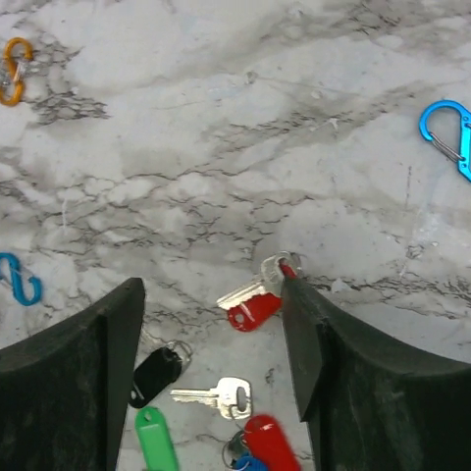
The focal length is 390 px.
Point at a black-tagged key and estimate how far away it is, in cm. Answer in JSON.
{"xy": [164, 365], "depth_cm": 24.0}
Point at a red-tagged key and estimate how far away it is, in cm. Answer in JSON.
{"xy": [264, 437], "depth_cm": 22.0}
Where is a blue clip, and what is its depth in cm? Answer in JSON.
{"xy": [462, 159], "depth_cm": 19.1}
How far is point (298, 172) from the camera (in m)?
0.222
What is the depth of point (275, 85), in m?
0.228
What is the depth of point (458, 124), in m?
0.195
